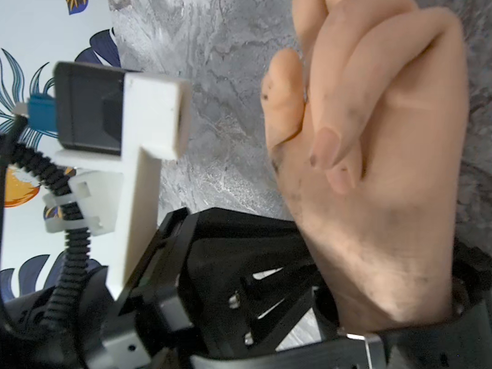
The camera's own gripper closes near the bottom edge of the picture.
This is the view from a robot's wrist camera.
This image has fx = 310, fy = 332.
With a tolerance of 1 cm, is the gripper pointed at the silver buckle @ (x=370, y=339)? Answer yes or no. no
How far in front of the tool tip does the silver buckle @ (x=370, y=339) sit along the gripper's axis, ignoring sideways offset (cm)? 0.6 cm
